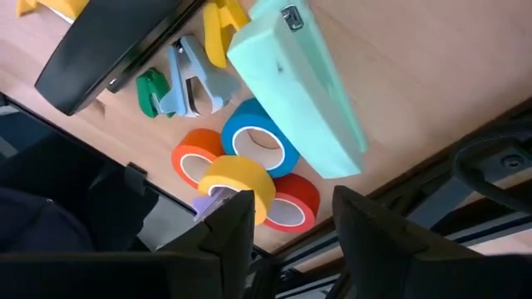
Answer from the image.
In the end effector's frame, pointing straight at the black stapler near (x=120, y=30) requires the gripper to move up.
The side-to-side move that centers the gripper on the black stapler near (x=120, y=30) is 9.1 centimeters left.
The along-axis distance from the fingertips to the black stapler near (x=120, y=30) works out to 6.5 centimeters.
